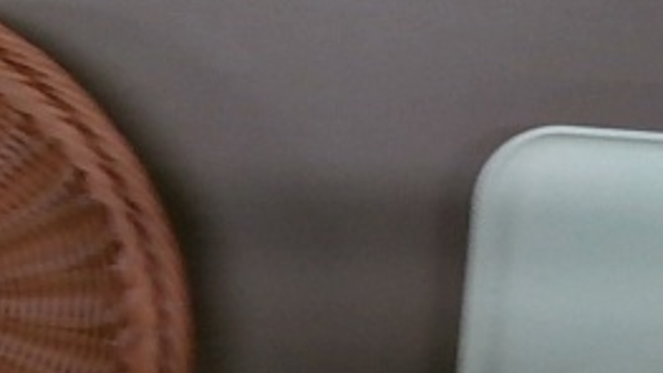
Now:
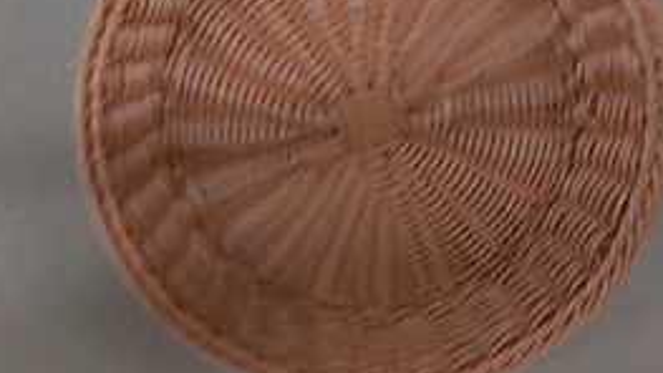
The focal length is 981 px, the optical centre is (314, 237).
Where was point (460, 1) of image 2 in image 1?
[3, 194]
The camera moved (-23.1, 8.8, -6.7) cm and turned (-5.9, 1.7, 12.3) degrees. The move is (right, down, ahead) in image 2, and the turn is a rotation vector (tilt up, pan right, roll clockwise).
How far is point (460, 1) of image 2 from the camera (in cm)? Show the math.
Match in image 1: (3, 194)
Lens distortion: small
Corrected for the turn = (3, 194) rotated by (5.9, -1.7, -12.3) degrees = (-44, 164)
Parallax in x = -44 - 460 = -504 px
Pixels from centre = -44 - 314 = -358 px
Depth = (focal length * move right - pixels from centre * move ahead) / parallax = (981 * (-23.1) - (-358) * (-6.7)) / (-504) = (-22661.1 - 2398.6) / (-504) = -25059.7 / (-504) = 49.7 cm
